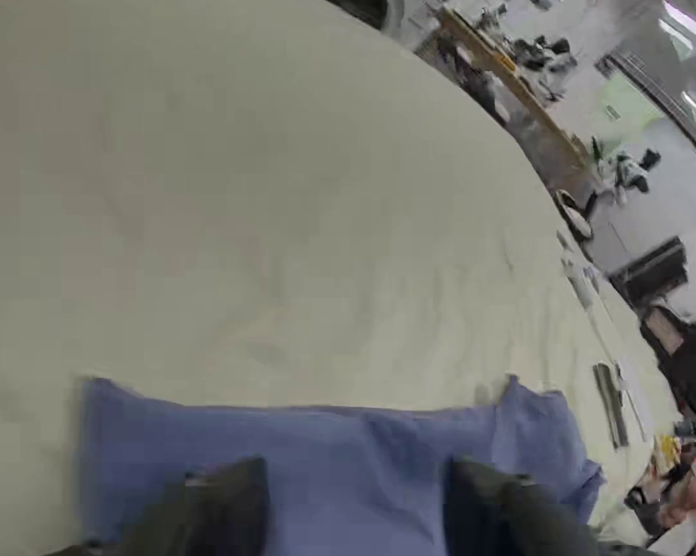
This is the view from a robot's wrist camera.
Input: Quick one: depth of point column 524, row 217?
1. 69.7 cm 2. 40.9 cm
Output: 1.
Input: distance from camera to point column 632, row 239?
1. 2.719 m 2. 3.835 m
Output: 2.
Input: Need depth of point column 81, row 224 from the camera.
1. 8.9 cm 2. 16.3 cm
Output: 2.
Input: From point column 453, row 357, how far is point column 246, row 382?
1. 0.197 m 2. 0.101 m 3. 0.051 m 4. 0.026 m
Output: 1.
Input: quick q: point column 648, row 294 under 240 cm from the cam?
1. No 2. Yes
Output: 1.
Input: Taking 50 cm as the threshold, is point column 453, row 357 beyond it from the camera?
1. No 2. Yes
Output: 1.
